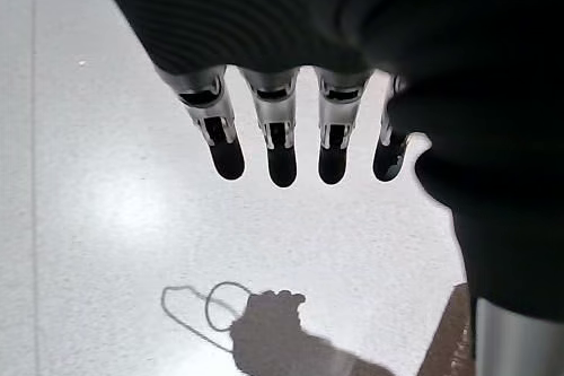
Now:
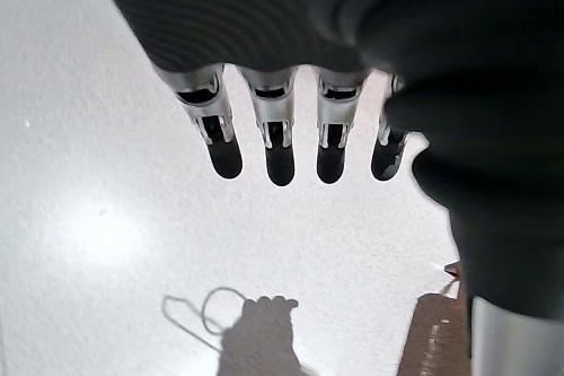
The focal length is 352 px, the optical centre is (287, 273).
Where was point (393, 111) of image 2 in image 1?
on the gripper
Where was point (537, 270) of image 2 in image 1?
on the gripper
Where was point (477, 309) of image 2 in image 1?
on the gripper
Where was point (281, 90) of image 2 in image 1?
on the gripper
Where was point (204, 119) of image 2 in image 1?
on the gripper
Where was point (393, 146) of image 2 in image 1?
on the gripper
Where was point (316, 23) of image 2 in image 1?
on the gripper
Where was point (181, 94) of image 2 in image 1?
on the gripper
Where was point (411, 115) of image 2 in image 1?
on the gripper
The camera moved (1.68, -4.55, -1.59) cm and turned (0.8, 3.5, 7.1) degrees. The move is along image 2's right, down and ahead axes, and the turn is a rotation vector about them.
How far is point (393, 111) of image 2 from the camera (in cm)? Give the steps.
Match in image 1: it moves with the camera, so can't triangulate
Depth by eye ≈ 6.5 cm
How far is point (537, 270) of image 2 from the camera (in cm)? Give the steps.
Match in image 1: it moves with the camera, so can't triangulate
Depth by eye ≈ 6.2 cm
